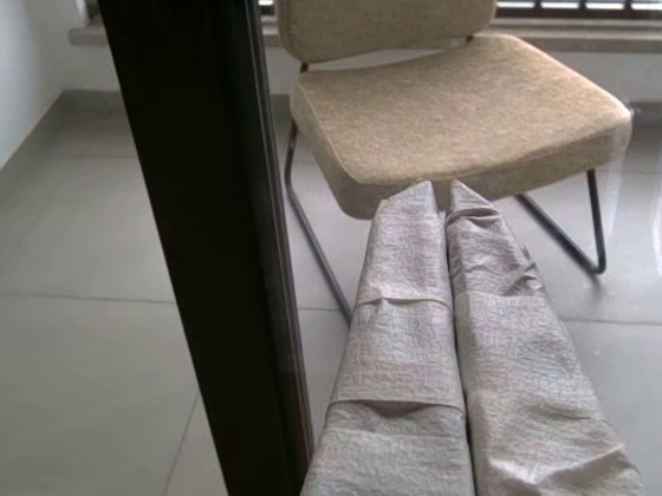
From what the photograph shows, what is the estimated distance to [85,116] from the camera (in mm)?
2303

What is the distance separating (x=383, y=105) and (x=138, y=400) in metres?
0.77

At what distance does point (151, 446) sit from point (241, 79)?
106.2cm

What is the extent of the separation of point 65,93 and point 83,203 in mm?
478

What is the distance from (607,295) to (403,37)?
2.423 ft

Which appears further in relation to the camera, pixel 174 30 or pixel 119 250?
pixel 119 250

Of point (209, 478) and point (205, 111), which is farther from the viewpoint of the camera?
point (209, 478)

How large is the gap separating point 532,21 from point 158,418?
4.585ft

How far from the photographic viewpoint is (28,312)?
1.74m

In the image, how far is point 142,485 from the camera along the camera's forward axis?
4.575 feet

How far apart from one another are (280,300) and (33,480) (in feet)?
3.12

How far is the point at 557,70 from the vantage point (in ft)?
5.40

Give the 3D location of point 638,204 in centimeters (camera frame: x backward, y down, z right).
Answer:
(-183.5, -10.2, 75.2)

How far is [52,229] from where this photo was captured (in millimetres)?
1942

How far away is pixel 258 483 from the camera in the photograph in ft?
2.93

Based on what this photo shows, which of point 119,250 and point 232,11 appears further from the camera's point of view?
point 119,250

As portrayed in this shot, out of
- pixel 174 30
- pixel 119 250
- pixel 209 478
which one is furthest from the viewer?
pixel 119 250

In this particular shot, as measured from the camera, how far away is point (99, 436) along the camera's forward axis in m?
1.48

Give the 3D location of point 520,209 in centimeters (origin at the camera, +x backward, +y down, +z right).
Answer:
(-187.0, -9.0, 46.8)

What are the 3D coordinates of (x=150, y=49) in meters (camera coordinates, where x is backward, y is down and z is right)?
(-0.532, -0.134, -0.121)

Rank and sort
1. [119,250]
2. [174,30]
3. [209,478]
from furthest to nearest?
[119,250], [209,478], [174,30]

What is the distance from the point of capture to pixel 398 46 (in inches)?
69.86

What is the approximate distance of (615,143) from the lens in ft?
4.81
